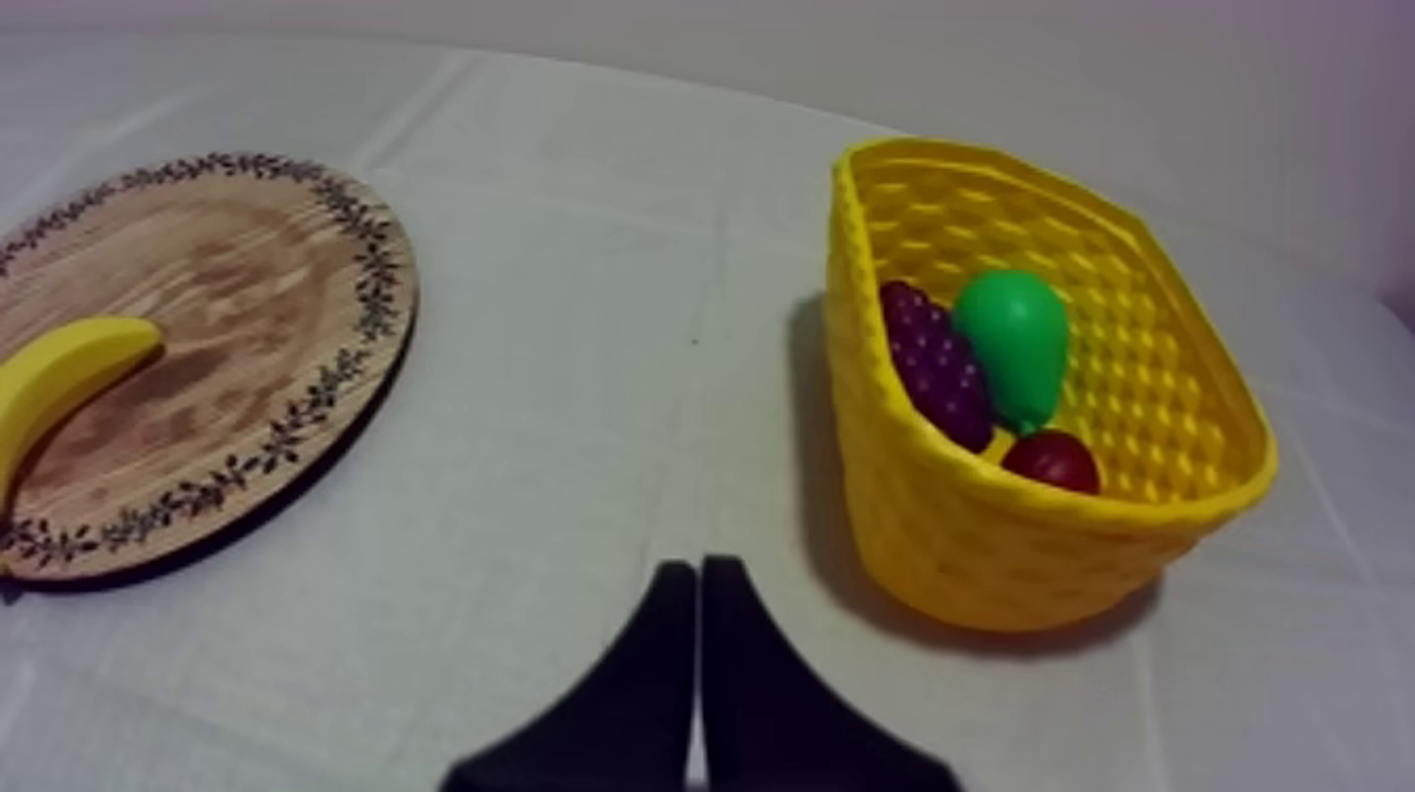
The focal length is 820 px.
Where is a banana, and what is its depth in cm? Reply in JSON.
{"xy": [55, 380], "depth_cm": 27.2}
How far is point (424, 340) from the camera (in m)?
0.367
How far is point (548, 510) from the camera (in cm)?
31.5
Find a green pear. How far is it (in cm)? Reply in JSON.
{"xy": [1018, 338], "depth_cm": 37.5}
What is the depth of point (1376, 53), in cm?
50.8
